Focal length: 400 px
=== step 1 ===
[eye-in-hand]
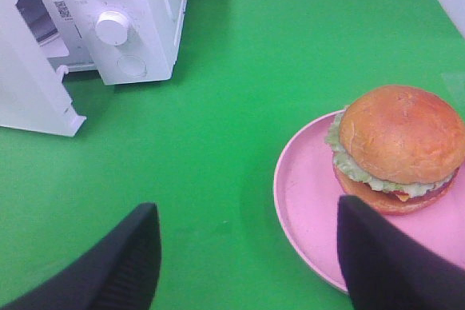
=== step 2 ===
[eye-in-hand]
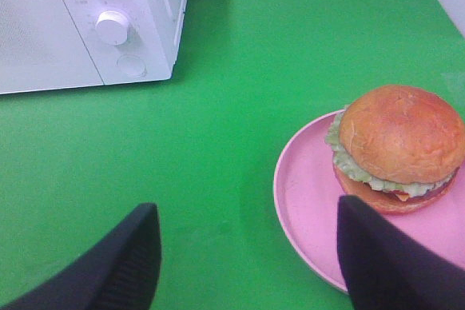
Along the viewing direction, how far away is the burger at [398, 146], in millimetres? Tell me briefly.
Maybe 333 mm.

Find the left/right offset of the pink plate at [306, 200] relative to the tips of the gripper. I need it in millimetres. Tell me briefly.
It's 70 mm to the right.

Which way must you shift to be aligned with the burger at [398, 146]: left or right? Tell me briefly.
From what I can see, right.

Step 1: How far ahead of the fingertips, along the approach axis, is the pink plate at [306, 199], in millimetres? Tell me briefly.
247 mm along the approach axis.

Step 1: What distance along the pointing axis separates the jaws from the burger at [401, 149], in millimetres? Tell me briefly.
I'd say 199 mm.

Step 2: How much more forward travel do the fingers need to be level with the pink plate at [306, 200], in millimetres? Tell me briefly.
About 246 mm along the axis.

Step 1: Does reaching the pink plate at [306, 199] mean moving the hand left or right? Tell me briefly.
The answer is right.

